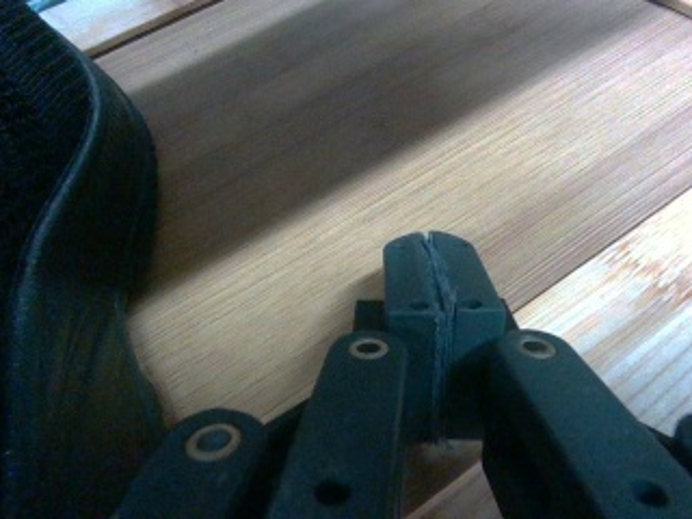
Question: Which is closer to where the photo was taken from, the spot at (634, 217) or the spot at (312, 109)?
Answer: Comparing the spot at (634, 217) with the spot at (312, 109), the nearer to the camera is the spot at (634, 217).

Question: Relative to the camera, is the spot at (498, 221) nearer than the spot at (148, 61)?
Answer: Yes

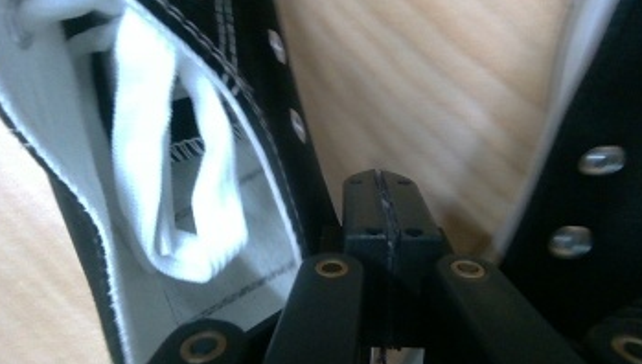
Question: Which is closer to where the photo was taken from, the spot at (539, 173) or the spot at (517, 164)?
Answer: Comparing the spot at (539, 173) with the spot at (517, 164), the nearer to the camera is the spot at (539, 173).

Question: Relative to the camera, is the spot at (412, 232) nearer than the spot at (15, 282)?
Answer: Yes

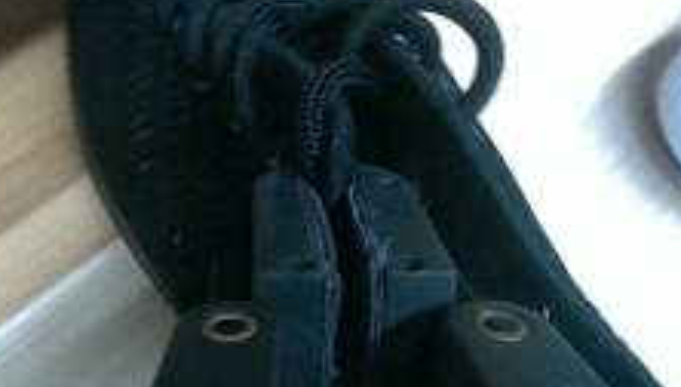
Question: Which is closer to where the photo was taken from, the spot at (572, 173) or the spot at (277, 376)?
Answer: Comparing the spot at (572, 173) with the spot at (277, 376), the nearer to the camera is the spot at (277, 376).

